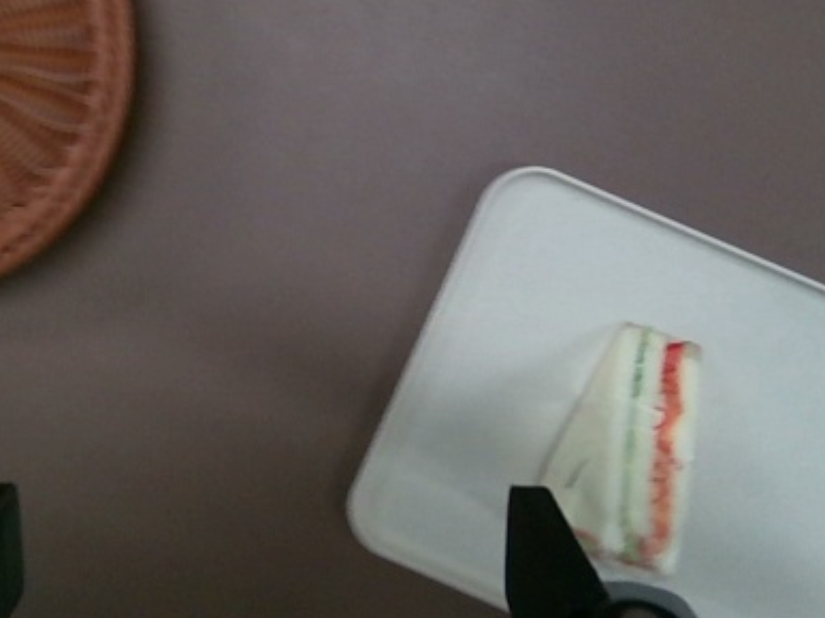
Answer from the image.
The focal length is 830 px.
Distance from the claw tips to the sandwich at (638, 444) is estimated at 39.9cm.
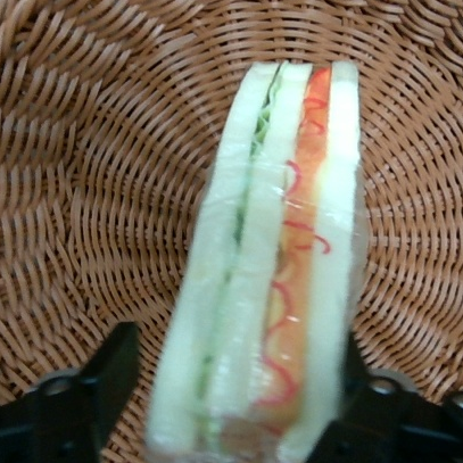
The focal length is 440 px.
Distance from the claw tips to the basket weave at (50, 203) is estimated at 12.2cm.
